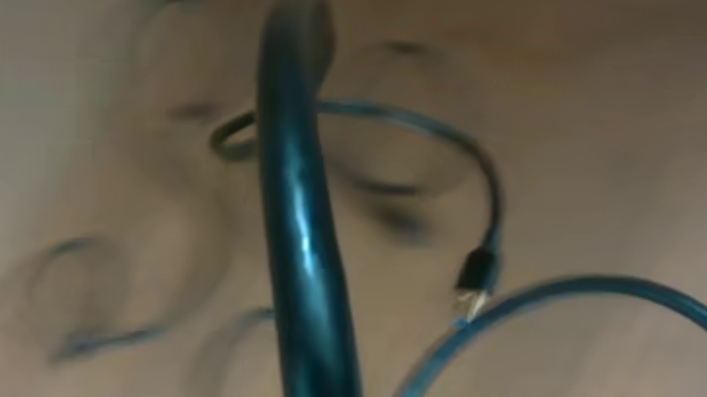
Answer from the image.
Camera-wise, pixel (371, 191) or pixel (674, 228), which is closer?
Pixel (674, 228).

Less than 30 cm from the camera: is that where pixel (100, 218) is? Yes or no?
No.

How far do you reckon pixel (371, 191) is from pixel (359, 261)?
5.7 cm.

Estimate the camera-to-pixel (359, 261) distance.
46.8 cm.

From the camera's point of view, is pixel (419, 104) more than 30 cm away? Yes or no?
Yes.

